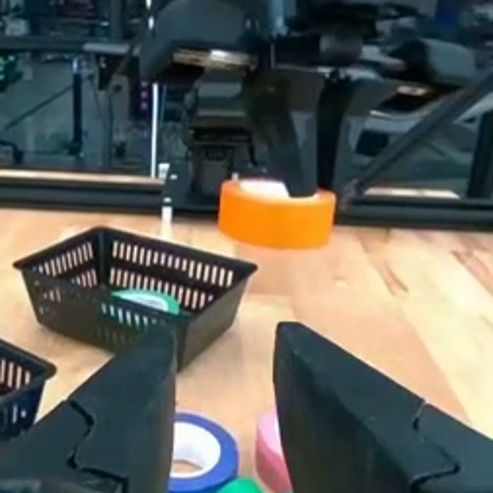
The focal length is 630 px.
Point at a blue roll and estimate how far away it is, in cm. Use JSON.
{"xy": [203, 449], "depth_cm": 34.6}
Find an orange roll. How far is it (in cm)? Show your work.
Pixel: (271, 221)
Endpoints: (220, 205), (332, 224)
Span in pixels = √((332 − 220)² + (224 − 205)²) = 114 px
Physical span ≈ 5.8 cm
Depth = focal length × physical span / span in pixels = 630 × 5.8 / 114 = 32.1 cm
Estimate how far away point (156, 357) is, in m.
0.089
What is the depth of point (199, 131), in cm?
72.6
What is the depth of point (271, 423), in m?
0.366
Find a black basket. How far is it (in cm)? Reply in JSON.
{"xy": [108, 260], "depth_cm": 56.5}
